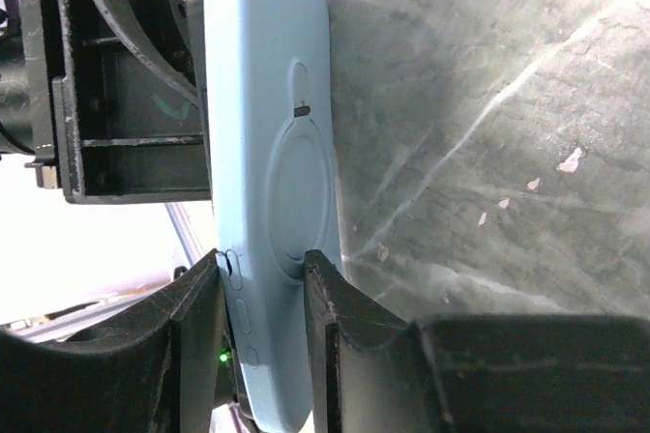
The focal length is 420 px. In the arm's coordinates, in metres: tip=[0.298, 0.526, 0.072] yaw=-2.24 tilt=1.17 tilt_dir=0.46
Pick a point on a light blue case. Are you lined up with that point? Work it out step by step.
Light blue case: pixel (264, 8)
Where the gripper would land if lowered vertically: (379, 227)
Gap right in the image ~ -0.002 m
Gap up in the image ~ 0.080 m
Image right, in the arm's axes = (cos(yaw), sin(yaw)) = (cos(-2.24), sin(-2.24)) = (-0.620, -0.784)
Image up, in the arm's axes = (-sin(yaw), cos(yaw)) = (0.784, -0.620)
Move = gap right * image right + gap up * image up = -0.002 * (-0.620, -0.784) + 0.080 * (0.784, -0.620) = (0.064, -0.048) m
Goal = tip + move = (0.298, 0.526) + (0.064, -0.048) = (0.362, 0.478) m
Length of the move = sqrt(0.064**2 + (-0.048)**2) = 0.080 m
Lined up (within 0.02 m)? 0.080 >= 0.02, so no
